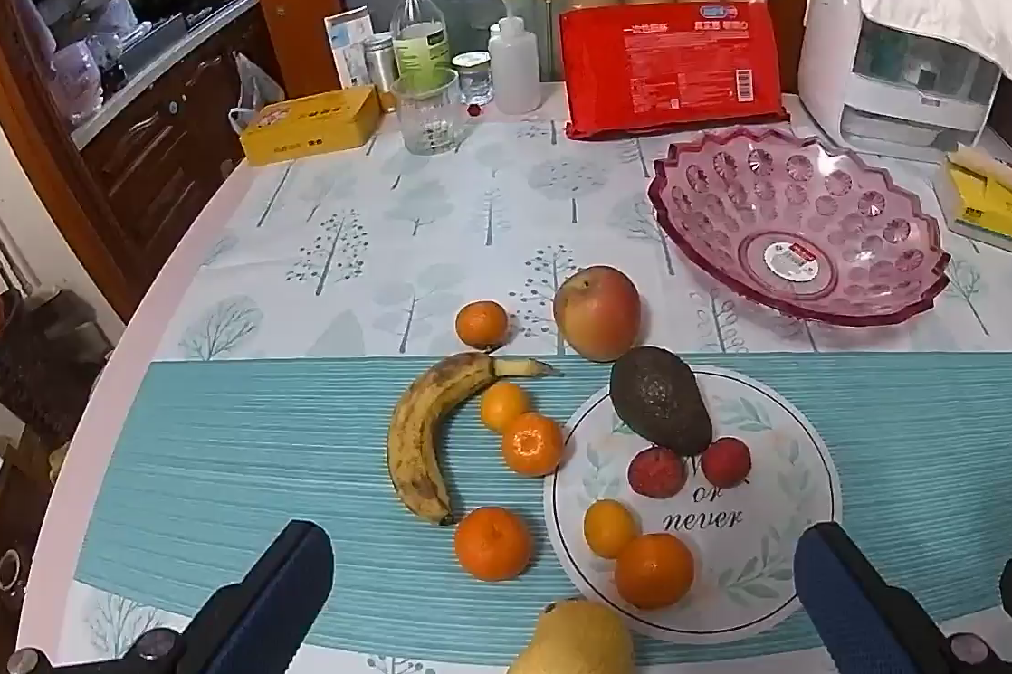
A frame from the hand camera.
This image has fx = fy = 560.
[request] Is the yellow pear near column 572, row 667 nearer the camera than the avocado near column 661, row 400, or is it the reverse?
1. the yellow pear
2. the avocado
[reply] 1
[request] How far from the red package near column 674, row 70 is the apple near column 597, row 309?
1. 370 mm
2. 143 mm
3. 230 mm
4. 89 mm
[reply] 1
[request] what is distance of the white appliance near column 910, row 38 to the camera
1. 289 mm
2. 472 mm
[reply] 2
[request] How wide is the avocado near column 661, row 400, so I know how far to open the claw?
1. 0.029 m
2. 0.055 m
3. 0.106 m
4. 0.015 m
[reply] 2
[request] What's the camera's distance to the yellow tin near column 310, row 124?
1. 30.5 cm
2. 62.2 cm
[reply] 2
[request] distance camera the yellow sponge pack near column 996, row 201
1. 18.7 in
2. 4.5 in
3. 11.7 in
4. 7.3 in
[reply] 1
